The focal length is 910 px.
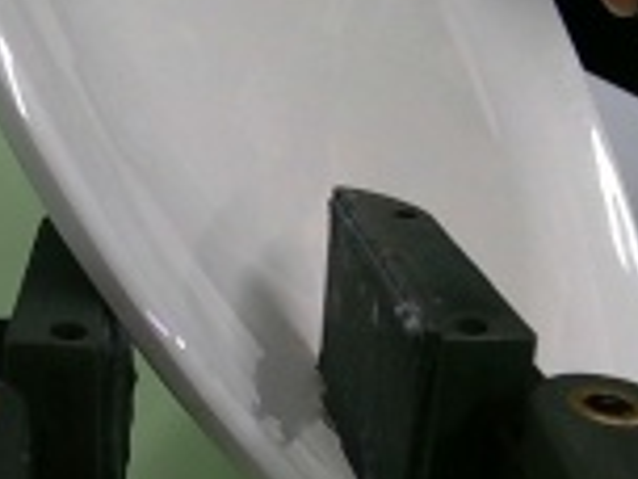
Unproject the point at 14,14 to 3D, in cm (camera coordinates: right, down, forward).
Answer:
(-2.6, -2.0, 7.7)

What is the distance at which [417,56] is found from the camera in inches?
8.07

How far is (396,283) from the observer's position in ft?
0.295

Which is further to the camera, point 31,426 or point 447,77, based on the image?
point 447,77

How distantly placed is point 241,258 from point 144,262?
3.5 centimetres

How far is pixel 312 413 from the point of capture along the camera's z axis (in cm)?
10.9

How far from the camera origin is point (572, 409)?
7.8cm

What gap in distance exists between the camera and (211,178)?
122mm

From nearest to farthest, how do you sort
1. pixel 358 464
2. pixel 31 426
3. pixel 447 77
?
1. pixel 31 426
2. pixel 358 464
3. pixel 447 77

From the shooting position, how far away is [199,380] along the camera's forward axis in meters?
0.086

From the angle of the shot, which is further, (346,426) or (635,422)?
(346,426)

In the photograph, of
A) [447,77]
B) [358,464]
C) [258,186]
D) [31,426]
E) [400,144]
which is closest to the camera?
[31,426]

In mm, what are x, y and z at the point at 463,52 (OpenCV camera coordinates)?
(32, -43, 222)

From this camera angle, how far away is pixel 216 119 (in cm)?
13.1

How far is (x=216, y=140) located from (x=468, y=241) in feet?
0.256

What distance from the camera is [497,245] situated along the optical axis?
20.2 cm

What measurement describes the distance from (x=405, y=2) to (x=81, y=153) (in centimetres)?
14.1

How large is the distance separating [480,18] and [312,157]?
8.9cm

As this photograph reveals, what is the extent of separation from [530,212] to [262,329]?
11.9cm

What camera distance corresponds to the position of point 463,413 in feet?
0.272

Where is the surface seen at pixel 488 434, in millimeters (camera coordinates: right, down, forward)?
(15, 17, 84)

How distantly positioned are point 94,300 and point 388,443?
0.032 metres

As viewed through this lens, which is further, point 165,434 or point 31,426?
point 165,434
